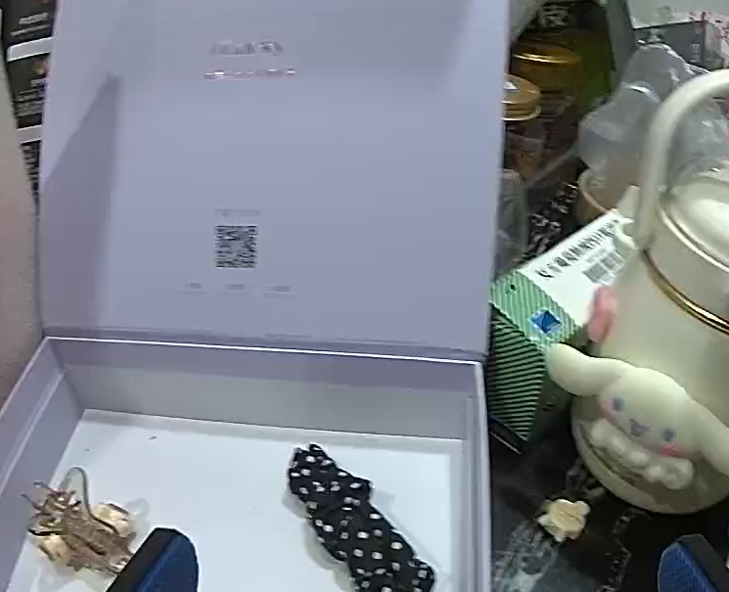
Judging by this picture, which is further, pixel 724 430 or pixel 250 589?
pixel 250 589

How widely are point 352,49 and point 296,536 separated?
215 mm

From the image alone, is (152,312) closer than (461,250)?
No

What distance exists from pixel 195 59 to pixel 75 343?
0.151m

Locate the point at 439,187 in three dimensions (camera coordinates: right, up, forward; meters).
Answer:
(0.031, 0.046, 0.248)

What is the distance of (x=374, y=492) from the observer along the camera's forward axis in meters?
0.270

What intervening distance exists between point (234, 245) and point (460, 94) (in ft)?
0.383

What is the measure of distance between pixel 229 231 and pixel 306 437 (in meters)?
0.110

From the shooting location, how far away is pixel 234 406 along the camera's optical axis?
0.294 metres

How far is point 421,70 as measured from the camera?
242 millimetres

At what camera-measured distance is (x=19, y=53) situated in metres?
0.280

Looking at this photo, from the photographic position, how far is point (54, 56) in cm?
26.4

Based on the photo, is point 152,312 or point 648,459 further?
point 152,312

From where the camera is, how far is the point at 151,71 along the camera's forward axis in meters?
0.258

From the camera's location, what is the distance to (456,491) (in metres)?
0.268

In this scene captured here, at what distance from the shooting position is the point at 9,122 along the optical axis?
0.235m

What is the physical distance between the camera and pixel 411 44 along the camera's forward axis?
0.241 m

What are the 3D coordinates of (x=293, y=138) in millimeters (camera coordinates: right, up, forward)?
(-31, 68, 253)

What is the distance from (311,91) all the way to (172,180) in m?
0.074

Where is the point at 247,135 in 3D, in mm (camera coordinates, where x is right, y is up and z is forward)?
(-52, 71, 255)

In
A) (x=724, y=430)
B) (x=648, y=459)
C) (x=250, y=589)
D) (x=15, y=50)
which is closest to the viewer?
(x=724, y=430)

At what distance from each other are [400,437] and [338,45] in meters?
0.188

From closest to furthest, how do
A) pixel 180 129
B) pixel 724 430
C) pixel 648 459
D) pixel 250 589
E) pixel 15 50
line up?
pixel 724 430 → pixel 648 459 → pixel 250 589 → pixel 180 129 → pixel 15 50
